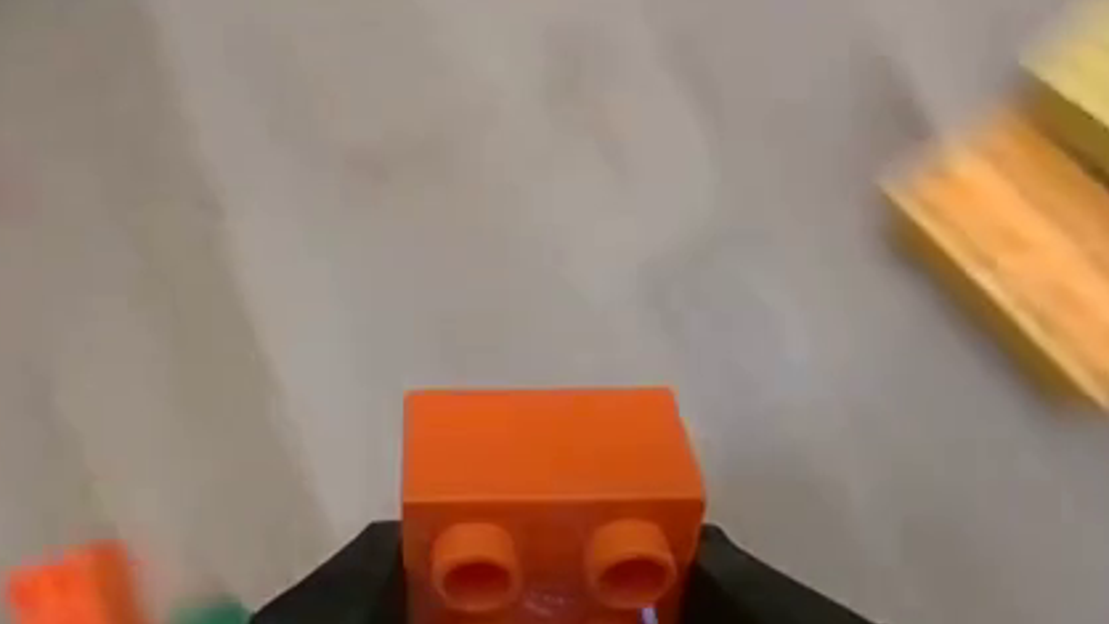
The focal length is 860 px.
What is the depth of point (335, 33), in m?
0.256
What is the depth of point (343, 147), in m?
0.253
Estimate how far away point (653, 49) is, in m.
0.227
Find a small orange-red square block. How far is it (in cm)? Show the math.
Pixel: (553, 527)
Opposite edges: (404, 546), (699, 541)
Apparent span = sqrt((699 - 404)**2 + (546 - 541)**2) = 295 px
Actual span ~ 3.1 cm
Depth = focal length * actual span / apparent span = 860 * 3.1 / 295 = 9.0 cm
